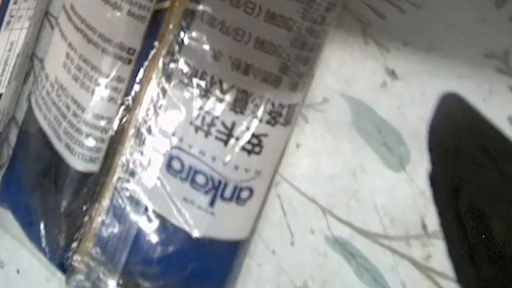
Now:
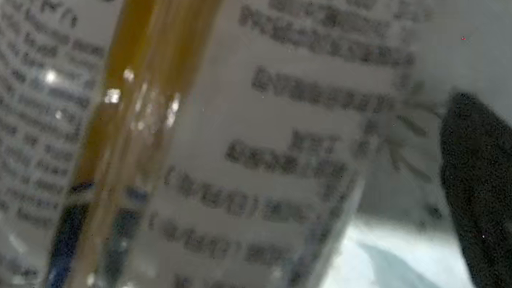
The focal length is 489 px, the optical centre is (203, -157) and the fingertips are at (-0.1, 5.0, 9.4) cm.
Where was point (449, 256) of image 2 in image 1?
[403, 106]
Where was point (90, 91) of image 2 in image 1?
out of view
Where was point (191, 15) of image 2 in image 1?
out of view
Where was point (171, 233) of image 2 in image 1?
[212, 22]
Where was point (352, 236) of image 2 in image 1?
[336, 86]
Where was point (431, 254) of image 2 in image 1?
[390, 104]
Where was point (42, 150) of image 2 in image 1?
out of view
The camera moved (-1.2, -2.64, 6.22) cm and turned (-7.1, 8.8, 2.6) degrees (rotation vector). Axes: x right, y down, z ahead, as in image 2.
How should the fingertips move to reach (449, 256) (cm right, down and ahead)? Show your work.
In image 1: (403, 106)
Lens distortion: small
With the camera's turn undone = (403, 106) rotated by (7.1, -8.8, -2.6) degrees = (321, 15)
Disparity in y = 15 - 256 = -241 px
Pixels from centre = 15 - (-157) = 172 px
Depth = (focal length * move down - pixels from centre * move ahead) / disparity = (489 * (-2.64) - 172 * 6.22) / (-241) = (-1290.96 - 1069.84) / (-241) = -2360.8 / (-241) = 9.8 cm
Right of the camera ≈ 5.0 cm
Down from the camera ≈ 7.8 cm
Offset = (right, down, depth) - fingertips = (5.0, 7.8, 9.8) - (-0.1, 5.0, 9.4) = (5.1, 2.8, 0.4) cm
Would closing now pinch that exact spot? no
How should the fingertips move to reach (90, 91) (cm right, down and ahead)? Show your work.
In image 1: out of view, so can't triangulate
Depth by eye ≈ 7.8 cm
Right of the camera ≈ -1.8 cm
Down from the camera ≈ 3.7 cm
Offset = (right, down, depth) - fingertips = (-1.8, 3.7, 7.8) - (-0.1, 5.0, 9.4) = (-1.7, -1.3, -1.6) cm
Would closing now pinch that exact spot? no
